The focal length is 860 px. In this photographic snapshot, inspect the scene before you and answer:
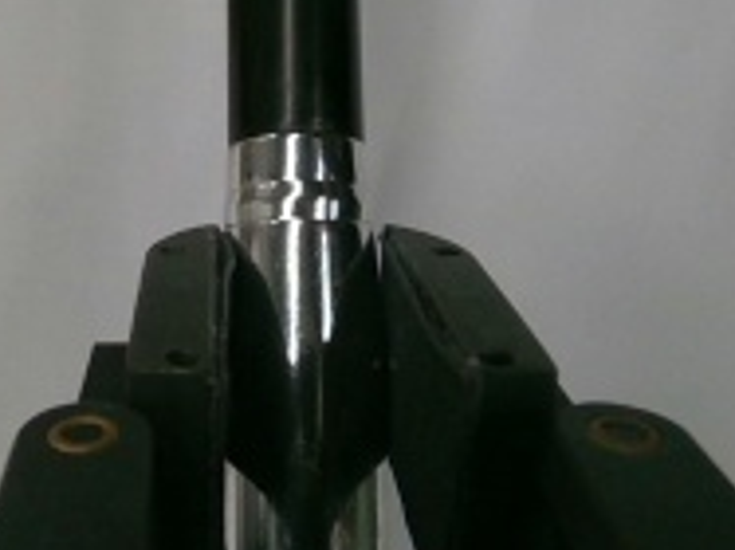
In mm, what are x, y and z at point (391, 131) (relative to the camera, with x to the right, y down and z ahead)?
(4, -29, 176)

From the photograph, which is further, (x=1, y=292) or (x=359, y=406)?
(x=1, y=292)

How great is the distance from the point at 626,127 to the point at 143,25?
10.1 centimetres

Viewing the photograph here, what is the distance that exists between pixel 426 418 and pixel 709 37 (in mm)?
129

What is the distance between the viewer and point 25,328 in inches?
6.75

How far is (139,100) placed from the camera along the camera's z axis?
0.176 m

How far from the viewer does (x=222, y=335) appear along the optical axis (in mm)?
80

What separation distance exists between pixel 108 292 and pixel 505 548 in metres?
0.116

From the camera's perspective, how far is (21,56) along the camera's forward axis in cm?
17.6

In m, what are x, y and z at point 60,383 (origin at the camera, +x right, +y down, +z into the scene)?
(-0.064, 0.023, 0.171)

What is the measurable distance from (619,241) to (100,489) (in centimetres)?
13.4

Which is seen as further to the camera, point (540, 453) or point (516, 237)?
point (516, 237)

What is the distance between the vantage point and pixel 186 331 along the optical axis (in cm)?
7.7

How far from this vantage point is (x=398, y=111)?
0.579 feet

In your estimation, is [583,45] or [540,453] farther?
[583,45]

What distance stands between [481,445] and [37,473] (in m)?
0.036

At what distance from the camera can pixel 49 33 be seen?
0.176 meters

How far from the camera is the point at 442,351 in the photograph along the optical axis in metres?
0.078

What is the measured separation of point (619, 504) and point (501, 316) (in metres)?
0.021

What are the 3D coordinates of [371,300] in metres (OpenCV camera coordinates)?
(0.000, 0.003, 0.091)

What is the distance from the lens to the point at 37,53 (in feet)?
0.577
